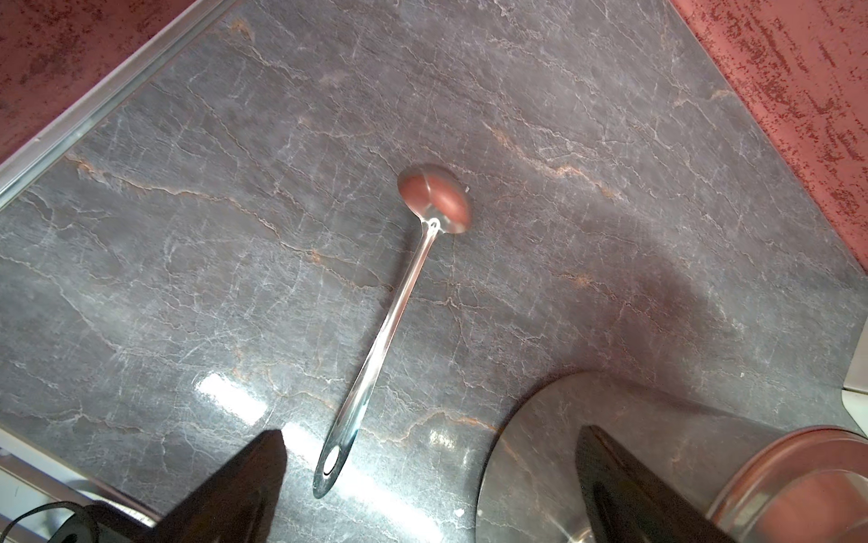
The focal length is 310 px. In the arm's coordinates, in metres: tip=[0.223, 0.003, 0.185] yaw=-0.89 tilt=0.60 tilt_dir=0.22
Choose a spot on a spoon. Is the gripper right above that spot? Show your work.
Spoon: pixel (389, 325)
Where the gripper would land: (373, 347)
Offset right in the picture ≈ 0.012 m
Offset up in the picture ≈ 0.018 m
Picture right, in the arm's axes = (cos(yaw), sin(yaw)) = (cos(-0.89), sin(-0.89)) = (0.629, -0.777)
Picture up, in the arm's axes = (-sin(yaw), cos(yaw)) = (0.777, 0.629)
Move = offset right × picture right + offset up × picture up = 0.012 × (0.629, -0.777) + 0.018 × (0.777, 0.629) = (0.022, 0.002) m
Target = tip + move = (0.223, 0.003) + (0.022, 0.002) = (0.245, 0.005) m
Length of the move = √(0.022² + 0.002²) = 0.022 m
Lined up (within 0.02 m)? 0.022 ≥ 0.02, so no
